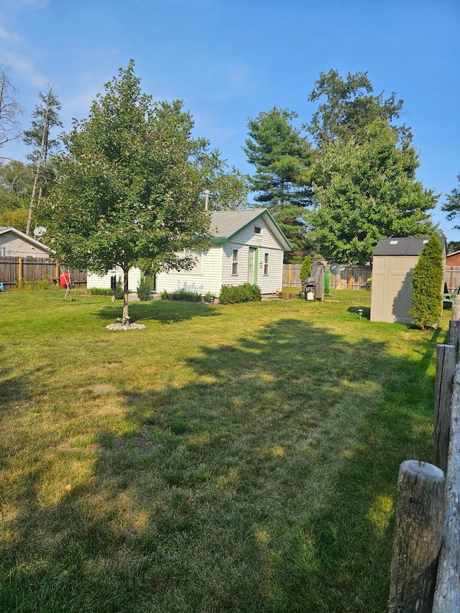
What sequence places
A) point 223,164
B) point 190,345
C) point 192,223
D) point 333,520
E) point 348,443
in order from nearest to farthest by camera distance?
point 333,520
point 348,443
point 190,345
point 192,223
point 223,164

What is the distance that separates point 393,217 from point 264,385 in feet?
83.1

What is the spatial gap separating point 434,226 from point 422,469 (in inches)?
1264

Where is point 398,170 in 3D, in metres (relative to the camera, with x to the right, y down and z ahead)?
(12.34, -9.95, 27.50)

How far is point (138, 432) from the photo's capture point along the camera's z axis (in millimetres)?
3520

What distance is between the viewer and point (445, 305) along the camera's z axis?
58.1ft

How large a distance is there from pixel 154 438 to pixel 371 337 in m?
6.80

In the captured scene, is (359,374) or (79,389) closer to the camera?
(79,389)

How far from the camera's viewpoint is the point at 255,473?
287cm

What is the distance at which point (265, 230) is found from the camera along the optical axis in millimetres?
19250

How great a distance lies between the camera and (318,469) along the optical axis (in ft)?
9.71

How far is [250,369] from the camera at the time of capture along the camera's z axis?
584cm

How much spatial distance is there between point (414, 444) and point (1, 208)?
46306 mm

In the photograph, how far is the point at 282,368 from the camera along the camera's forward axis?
19.5 ft

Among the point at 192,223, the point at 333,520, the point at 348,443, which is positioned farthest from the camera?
the point at 192,223

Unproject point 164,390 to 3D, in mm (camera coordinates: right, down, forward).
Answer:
(-833, 1065, 4754)

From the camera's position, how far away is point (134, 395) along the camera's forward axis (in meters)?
4.58

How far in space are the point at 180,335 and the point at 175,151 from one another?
4333mm

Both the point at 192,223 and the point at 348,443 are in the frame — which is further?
the point at 192,223

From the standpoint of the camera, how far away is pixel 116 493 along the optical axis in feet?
8.48

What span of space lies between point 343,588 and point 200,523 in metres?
0.86

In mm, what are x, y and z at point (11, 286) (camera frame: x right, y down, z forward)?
(-11995, -1103, 20578)

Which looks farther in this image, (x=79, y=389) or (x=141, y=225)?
(x=141, y=225)
